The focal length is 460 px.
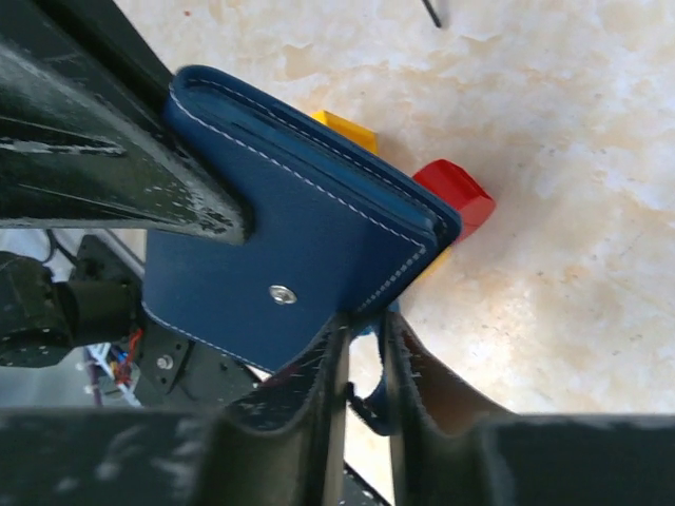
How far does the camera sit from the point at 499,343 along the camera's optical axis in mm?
281

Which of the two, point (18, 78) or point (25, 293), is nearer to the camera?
point (18, 78)

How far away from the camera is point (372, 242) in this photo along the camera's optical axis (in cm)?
11.8

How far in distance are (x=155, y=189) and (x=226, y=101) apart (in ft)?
0.097

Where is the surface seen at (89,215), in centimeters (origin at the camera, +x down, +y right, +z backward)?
(-1.0, -6.5, -12.7)

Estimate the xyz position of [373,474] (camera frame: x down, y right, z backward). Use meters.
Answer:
(0.164, 0.027, -0.332)

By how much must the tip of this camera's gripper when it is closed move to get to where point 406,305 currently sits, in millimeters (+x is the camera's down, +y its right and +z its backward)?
(15, 39, -169)

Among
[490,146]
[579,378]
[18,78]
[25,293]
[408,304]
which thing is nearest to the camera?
[18,78]

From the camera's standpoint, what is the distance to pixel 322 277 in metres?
0.131

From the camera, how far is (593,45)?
249 mm

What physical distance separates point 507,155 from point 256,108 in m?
0.210

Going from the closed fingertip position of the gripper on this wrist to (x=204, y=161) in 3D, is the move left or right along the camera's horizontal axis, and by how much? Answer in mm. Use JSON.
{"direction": "left", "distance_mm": 42}

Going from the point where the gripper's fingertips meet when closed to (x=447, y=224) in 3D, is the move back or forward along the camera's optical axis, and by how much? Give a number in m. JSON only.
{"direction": "back", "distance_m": 0.033}

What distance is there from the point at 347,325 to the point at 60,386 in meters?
0.556

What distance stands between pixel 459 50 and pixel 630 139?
122 millimetres

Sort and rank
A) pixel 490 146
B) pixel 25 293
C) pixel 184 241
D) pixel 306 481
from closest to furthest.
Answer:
pixel 306 481
pixel 184 241
pixel 490 146
pixel 25 293

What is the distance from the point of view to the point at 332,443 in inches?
3.32

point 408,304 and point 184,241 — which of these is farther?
point 408,304

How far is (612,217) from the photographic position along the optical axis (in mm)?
245

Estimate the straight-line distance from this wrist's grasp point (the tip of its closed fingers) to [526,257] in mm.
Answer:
164

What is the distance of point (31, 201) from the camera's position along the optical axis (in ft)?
0.417

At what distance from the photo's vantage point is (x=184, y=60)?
443mm

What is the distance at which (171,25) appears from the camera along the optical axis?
17.82 inches

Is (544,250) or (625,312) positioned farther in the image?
(544,250)

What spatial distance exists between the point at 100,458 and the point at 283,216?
0.090m

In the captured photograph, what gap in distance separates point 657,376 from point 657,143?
128 mm

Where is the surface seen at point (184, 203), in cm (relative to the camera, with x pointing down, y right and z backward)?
(-1.2, -3.9, -12.0)
